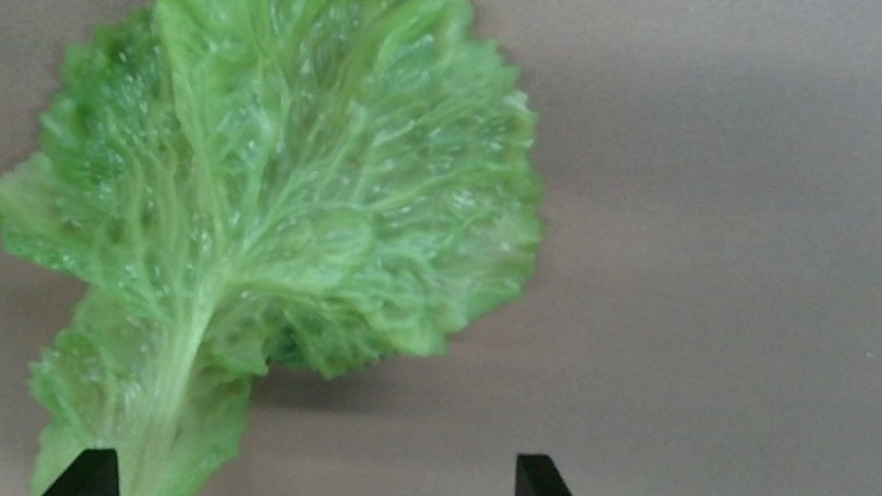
Along its own axes, the gripper should go toward the lettuce leaf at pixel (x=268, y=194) by 1 centimetre to the left and 7 centimetres up.
